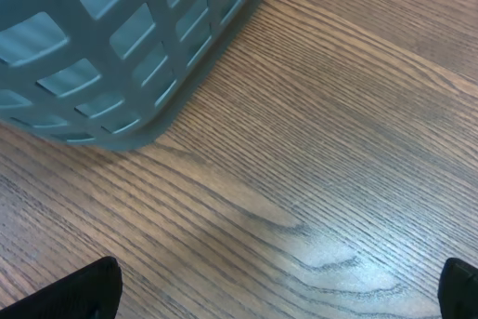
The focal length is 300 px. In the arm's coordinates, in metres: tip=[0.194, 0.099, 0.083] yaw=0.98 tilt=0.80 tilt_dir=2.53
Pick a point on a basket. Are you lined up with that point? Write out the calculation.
Basket: at (94, 65)
Where the gripper would land if lowered straight down: (271, 275)
Gap right in the image ≈ -0.068 m
Gap up in the image ≈ 0.073 m
Image right, in the arm's axes = (cos(yaw), sin(yaw)) = (cos(0.98), sin(0.98)) = (0.557, 0.830)
Image up, in the arm's axes = (-sin(yaw), cos(yaw)) = (-0.830, 0.557)
Move = gap right × image right + gap up × image up = -0.068 × (0.557, 0.830) + 0.073 × (-0.830, 0.557) = (-0.098, -0.016) m
New position = tip + move = (0.194, 0.099) + (-0.098, -0.016) = (0.096, 0.083) m
Distance to move = √((-0.098)² + (-0.016)²) = 0.099 m
Lined up (within 0.02 m)? 0.099 ≥ 0.02, so no
